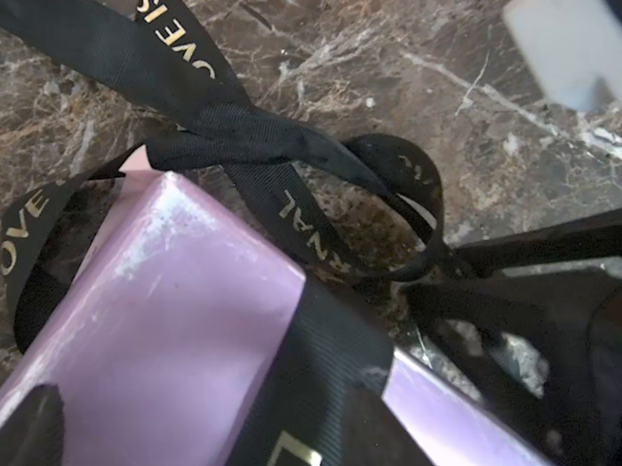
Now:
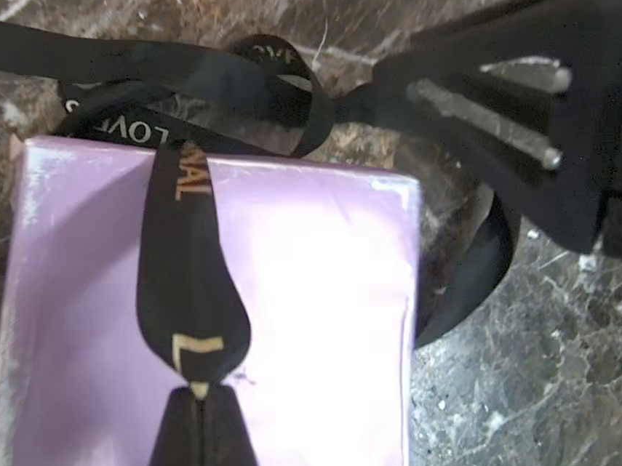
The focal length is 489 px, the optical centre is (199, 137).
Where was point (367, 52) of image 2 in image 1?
[526, 103]
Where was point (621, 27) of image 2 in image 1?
moved
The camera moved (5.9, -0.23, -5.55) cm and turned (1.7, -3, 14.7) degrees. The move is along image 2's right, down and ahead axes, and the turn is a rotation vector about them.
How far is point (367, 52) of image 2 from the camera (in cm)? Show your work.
In image 1: (526, 103)
Lens distortion: small
Without the rotation = (526, 103) rotated by (-1.7, 3, -14.7) degrees = (544, 29)
Disparity in x = 544 − 367 = 177 px
Pixels from centre = 544 − 199 = 345 px
Depth = (focal length × move right − pixels from centre × move ahead) ÷ disparity = (489 × 5.9 − 345 × (-5.55)) ÷ 177 = (2885.1 − (-1914.75)) ÷ 177 = 4799.85 ÷ 177 = 27.1 cm
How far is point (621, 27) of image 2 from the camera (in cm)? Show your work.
In image 1: it moved, so can't triangulate
Depth by eye ≈ 11.1 cm
